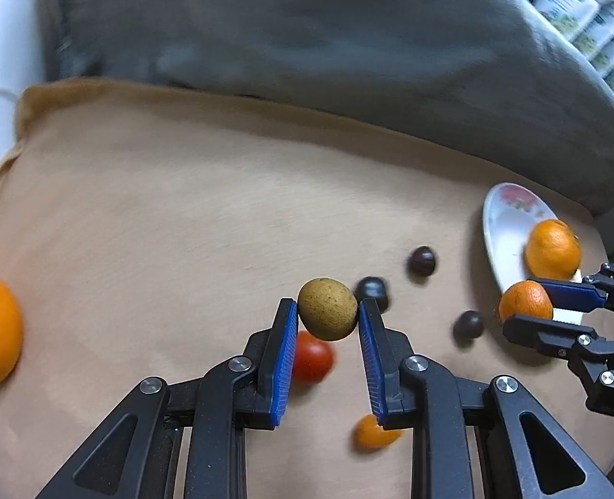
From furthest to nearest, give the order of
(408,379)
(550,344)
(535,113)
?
(535,113) > (550,344) > (408,379)

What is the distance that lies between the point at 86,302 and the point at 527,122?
410mm

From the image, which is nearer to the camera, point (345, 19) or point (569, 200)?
point (345, 19)

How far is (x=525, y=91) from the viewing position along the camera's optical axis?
0.186 meters

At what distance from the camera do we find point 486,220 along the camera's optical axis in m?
0.222

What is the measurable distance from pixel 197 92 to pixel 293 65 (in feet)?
0.308

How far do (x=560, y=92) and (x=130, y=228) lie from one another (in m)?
0.392

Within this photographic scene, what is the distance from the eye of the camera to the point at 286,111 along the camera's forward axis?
24.5 centimetres

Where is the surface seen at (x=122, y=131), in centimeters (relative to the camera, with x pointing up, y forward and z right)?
(9.8, 20.8, -16.2)

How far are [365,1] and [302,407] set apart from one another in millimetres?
271

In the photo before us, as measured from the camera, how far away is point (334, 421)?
0.164 m

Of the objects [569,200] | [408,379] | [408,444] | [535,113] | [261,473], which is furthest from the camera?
[569,200]

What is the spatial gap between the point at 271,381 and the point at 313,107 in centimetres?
22.4

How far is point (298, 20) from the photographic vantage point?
0.164 meters

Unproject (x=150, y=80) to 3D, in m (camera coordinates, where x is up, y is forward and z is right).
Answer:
(0.148, 0.211, -0.146)

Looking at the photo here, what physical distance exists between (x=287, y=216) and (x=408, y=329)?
0.120 m

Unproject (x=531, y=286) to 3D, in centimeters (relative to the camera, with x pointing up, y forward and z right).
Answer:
(-2.4, 13.3, 12.6)

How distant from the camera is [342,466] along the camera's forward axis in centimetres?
15.0

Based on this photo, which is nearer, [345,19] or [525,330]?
[525,330]

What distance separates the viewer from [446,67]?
7.15 inches

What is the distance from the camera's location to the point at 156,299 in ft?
0.559

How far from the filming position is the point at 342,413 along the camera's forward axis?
16.7 centimetres
